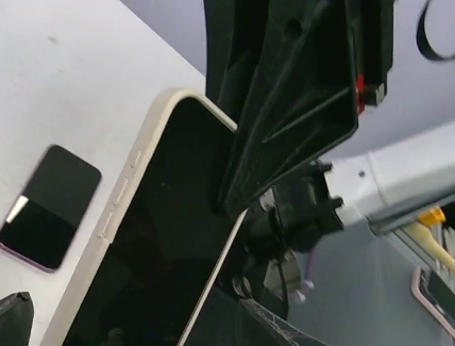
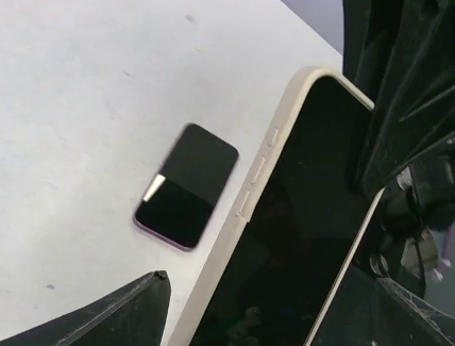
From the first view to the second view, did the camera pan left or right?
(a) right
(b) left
b
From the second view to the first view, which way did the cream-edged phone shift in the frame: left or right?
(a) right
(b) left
b
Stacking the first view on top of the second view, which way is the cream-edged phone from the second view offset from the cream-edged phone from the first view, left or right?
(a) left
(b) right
b
